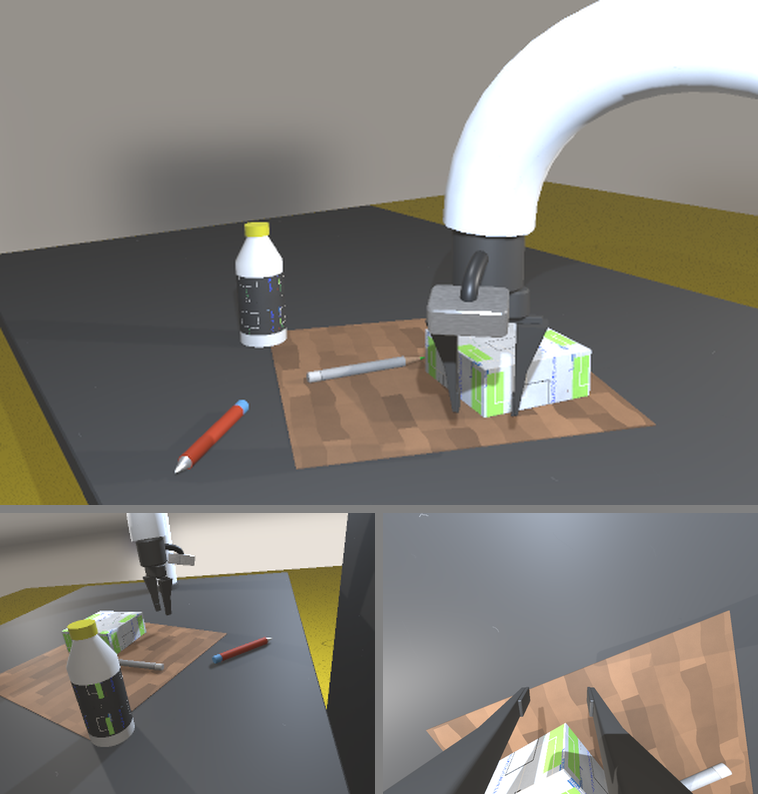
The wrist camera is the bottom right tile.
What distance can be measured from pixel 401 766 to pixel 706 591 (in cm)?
39.4

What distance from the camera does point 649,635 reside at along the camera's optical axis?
0.443 ft

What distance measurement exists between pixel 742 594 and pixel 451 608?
26.9 centimetres

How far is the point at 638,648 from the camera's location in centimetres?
13.7

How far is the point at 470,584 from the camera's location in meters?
0.123

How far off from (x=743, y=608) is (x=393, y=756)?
41.9 cm

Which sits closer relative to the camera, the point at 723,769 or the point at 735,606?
the point at 735,606

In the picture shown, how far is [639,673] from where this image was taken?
0.144 meters

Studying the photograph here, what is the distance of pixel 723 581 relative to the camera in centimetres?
12.4

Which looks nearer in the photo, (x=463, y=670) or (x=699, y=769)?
(x=463, y=670)

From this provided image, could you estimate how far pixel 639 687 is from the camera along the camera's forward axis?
0.148 m

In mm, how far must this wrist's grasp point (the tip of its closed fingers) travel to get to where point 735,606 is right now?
182

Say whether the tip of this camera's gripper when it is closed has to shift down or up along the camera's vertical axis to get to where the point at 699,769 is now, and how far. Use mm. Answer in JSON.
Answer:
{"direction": "down", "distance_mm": 115}

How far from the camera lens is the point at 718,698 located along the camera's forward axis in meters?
0.152

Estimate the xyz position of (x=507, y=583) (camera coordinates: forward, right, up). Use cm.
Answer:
(12.3, -5.6, 6.3)

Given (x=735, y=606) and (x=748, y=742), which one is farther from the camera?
(x=748, y=742)

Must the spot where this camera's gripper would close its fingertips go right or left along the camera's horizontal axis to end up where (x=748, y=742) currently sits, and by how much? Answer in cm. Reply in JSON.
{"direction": "right", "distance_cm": 22.7}

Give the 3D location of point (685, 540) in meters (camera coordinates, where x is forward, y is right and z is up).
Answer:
(0.116, 0.096, 0.095)

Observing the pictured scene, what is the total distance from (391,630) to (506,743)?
0.163m

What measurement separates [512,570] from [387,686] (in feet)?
0.596

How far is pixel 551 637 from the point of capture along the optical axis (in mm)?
135

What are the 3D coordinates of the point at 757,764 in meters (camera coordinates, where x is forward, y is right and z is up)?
(0.177, 0.239, -0.141)

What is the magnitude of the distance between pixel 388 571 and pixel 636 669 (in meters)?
0.244

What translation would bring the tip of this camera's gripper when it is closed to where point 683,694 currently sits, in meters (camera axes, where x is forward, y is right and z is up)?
(0.037, 0.133, -0.012)

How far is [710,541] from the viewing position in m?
0.116
